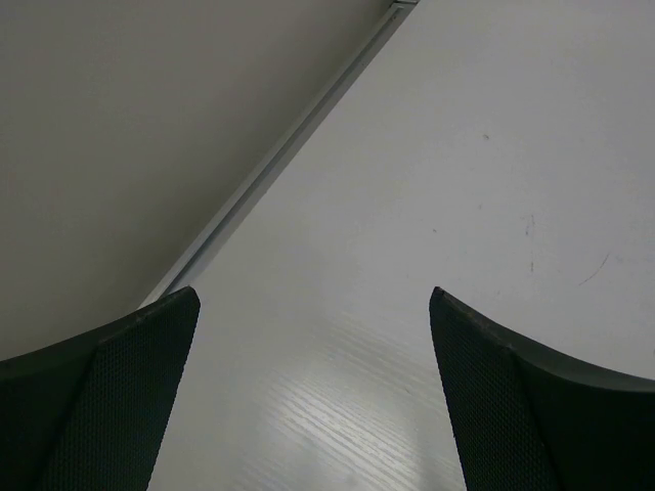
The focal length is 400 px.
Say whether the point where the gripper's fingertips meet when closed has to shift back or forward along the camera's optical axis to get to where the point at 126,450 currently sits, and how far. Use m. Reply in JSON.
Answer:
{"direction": "back", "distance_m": 0.052}

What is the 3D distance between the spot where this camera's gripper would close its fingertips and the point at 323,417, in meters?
0.125

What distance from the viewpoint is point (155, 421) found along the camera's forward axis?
11.3 cm

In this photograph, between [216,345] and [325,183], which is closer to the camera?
[216,345]

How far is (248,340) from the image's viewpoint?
0.913 feet

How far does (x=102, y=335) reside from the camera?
9.6 cm

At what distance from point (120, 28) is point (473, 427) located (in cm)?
30.2

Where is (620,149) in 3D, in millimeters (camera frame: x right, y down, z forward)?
(238, -81, 325)

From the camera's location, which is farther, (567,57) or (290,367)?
(567,57)

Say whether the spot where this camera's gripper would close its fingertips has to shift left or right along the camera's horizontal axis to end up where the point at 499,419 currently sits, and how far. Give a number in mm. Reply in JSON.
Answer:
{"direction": "right", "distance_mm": 43}

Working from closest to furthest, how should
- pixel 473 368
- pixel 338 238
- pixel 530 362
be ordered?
pixel 530 362
pixel 473 368
pixel 338 238

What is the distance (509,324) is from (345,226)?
0.452ft

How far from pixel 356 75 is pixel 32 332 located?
38.7 centimetres

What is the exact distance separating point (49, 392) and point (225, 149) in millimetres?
337

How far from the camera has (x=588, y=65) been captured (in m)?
0.391

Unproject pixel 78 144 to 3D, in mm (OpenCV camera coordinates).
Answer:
(-162, -69, 264)

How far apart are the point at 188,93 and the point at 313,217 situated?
0.142 meters

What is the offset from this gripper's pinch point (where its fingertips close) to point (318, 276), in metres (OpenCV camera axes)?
(0.001, 0.004, 0.150)

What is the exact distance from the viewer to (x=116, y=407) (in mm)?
92

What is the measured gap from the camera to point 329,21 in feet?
1.503

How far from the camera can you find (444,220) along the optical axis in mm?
312

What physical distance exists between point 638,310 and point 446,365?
7.94 inches

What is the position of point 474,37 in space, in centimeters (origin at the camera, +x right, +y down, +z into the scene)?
(16.5, -23.6, 44.8)

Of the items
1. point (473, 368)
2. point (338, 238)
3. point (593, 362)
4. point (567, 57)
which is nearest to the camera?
point (473, 368)

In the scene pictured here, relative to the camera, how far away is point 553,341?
248 millimetres

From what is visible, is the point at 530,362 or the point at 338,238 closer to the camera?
the point at 530,362

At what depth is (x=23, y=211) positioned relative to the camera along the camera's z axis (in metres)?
0.249
